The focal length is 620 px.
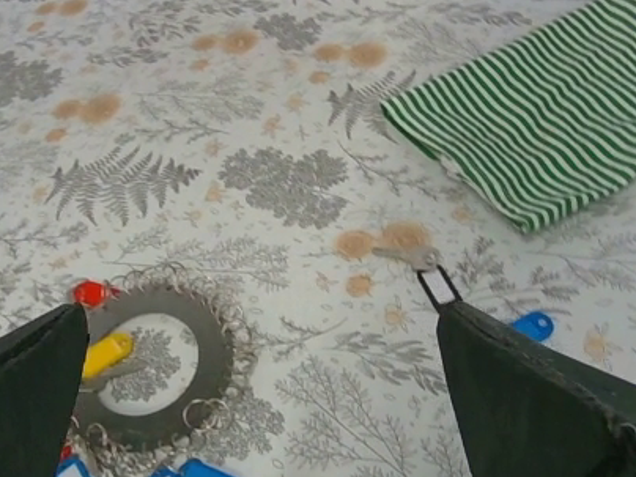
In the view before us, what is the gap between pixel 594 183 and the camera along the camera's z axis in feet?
1.643

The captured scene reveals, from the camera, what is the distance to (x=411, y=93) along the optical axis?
0.583 m

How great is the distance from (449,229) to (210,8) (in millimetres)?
420

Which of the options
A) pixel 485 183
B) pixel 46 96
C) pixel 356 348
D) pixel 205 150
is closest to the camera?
pixel 356 348

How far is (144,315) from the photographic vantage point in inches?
19.38

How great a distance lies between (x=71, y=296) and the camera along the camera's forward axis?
0.511 metres

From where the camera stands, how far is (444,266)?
0.489 metres

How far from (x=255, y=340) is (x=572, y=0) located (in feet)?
1.599

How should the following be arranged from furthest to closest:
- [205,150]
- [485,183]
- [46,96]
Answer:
1. [46,96]
2. [205,150]
3. [485,183]

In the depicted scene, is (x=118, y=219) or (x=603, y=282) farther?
(x=118, y=219)

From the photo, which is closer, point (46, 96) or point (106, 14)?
point (46, 96)

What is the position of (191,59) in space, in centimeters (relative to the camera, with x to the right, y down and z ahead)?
(-14.2, -20.0, 67.9)

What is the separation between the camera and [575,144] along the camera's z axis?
52.9 cm

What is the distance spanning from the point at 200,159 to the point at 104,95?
0.540 ft

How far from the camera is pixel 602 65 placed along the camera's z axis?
1.914 ft

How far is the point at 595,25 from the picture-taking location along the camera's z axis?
614 mm

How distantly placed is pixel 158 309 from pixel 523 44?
42.5 cm

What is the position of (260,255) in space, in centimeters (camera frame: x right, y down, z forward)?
(-4.9, 1.4, 51.4)

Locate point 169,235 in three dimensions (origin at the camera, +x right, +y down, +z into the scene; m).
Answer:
(-0.132, -0.003, 0.538)

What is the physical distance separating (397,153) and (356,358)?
0.202 metres

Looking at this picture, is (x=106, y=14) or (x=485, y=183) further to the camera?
(x=106, y=14)

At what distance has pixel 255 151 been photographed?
1.914 feet

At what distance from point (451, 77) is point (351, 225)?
0.185 metres
